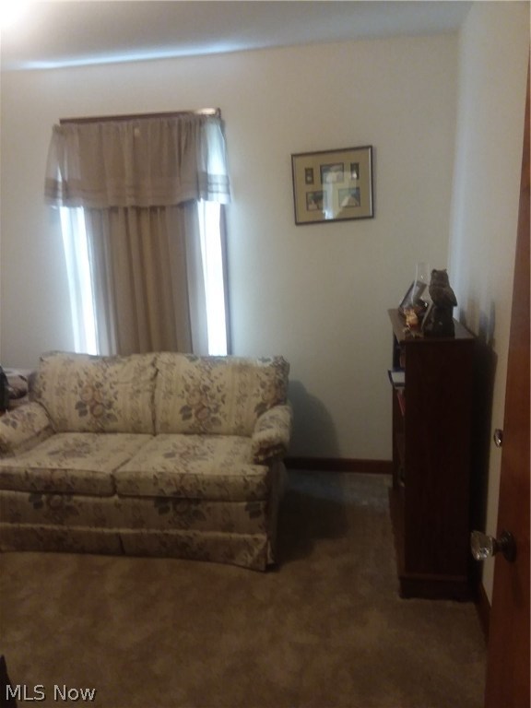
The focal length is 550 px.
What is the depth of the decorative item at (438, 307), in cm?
204.3
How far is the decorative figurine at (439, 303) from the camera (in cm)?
204.3
